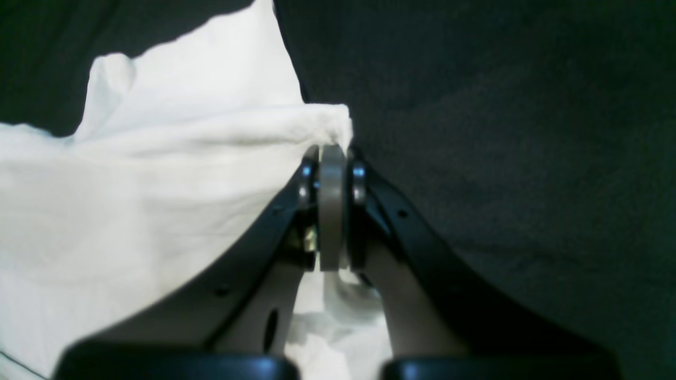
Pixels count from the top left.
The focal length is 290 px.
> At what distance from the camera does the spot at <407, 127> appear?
roughly 19.9 cm
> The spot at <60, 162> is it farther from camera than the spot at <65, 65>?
no
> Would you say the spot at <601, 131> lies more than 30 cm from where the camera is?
no
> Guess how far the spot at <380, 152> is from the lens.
roughly 20.1 cm
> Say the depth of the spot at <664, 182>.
roughly 17.2 cm
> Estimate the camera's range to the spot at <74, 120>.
roughly 24.6 cm
